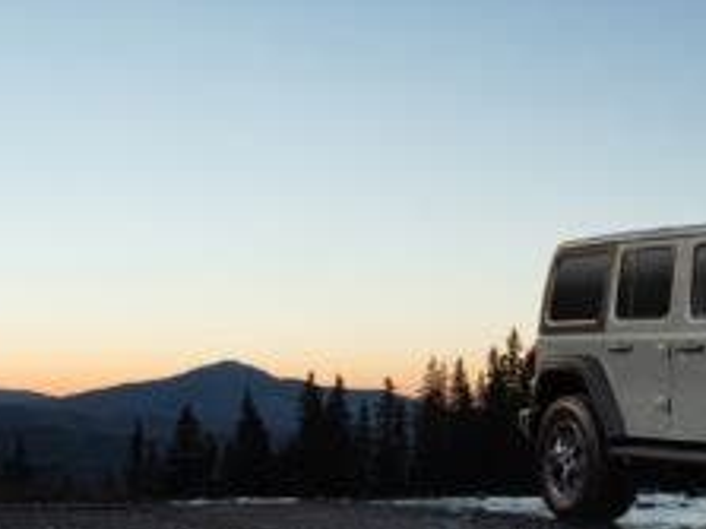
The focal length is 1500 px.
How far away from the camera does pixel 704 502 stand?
16.5m

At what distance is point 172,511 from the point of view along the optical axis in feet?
50.8

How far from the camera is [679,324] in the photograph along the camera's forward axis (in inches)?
476

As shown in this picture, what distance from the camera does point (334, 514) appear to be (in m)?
14.6

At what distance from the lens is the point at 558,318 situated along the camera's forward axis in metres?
13.8

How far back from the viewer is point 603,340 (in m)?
13.0

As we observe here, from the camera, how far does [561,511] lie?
13.4 meters
